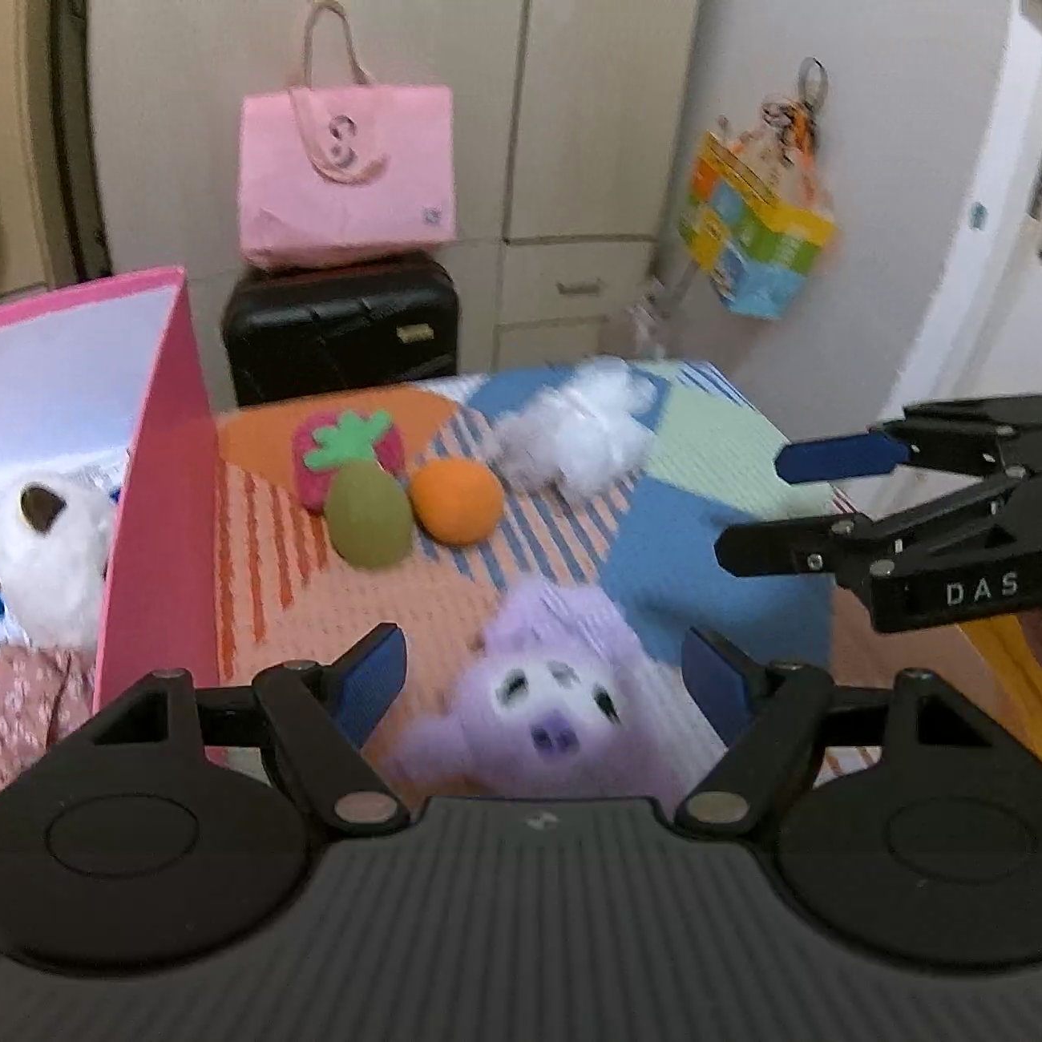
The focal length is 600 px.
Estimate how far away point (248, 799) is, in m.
0.056
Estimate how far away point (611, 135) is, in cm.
97.4
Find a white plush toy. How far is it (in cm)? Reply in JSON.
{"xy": [51, 523], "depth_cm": 16.5}
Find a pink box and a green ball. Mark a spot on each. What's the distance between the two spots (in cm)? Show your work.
Pink box: pixel (96, 367), depth ≈ 26.3 cm
Green ball: pixel (368, 508), depth ≈ 25.6 cm
Gap in the image plane ≈ 18.9 cm
Depth gap = 26.3 − 25.6 = 0.7 cm
Total distance = √(gap in the image plane² + depth gap²) = √(18.9² + 0.7²) = 18.9 cm
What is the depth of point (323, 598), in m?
0.256
